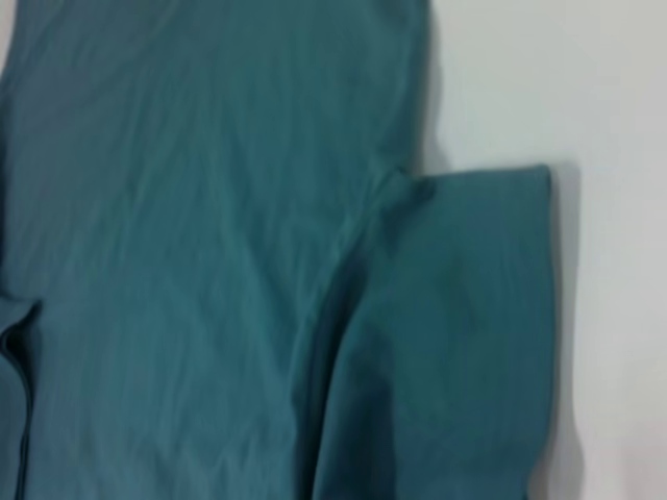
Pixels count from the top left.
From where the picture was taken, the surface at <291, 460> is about 0.295 m away.
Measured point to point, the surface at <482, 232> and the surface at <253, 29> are 0.236 m apart.
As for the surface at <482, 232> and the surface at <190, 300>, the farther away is the surface at <190, 300>.
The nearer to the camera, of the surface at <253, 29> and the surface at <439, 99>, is the surface at <439, 99>.
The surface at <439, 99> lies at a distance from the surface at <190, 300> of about 0.187 m.
